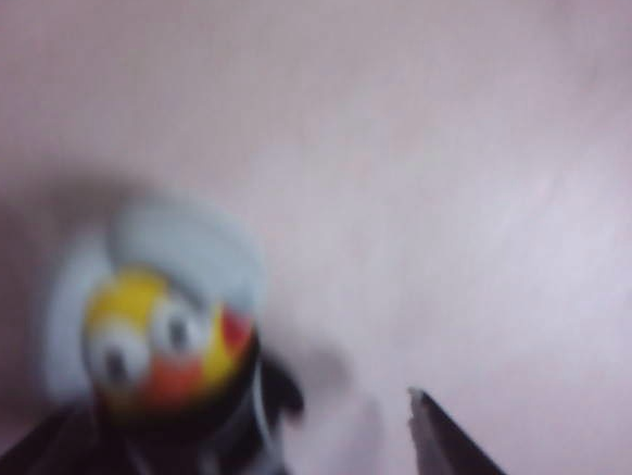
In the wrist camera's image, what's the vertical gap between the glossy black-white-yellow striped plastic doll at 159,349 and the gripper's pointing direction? Up by 0.020 metres.
